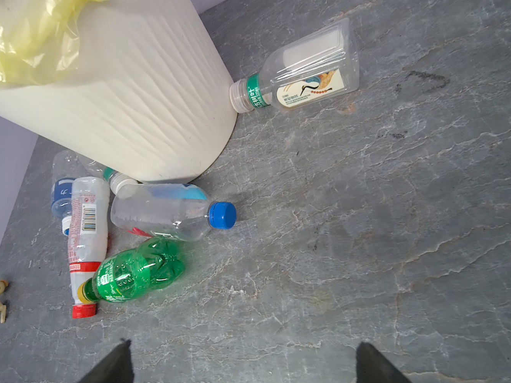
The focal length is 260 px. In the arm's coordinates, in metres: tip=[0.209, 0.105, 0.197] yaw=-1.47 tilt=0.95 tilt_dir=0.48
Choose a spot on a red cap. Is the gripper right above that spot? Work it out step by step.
Red cap: pixel (83, 311)
Going straight down, the gripper lands at: (329, 336)
Offset right in the image ≈ -0.346 m
Offset up in the image ≈ 0.028 m
Image right, in the arm's axes = (cos(yaw), sin(yaw)) = (cos(-1.47), sin(-1.47)) = (0.101, -0.995)
Image up, in the arm's axes = (-sin(yaw), cos(yaw)) = (0.995, 0.101)
Move = offset right * image right + offset up * image up = -0.346 * (0.101, -0.995) + 0.028 * (0.995, 0.101) = (-0.007, 0.347) m
Target = tip + move = (0.209, 0.105) + (-0.007, 0.347) = (0.202, 0.452) m
Length of the move = sqrt((-0.007)^2 + 0.347^2) = 0.347 m
Lined up (within 0.02 m)? 0.347 >= 0.02, so no
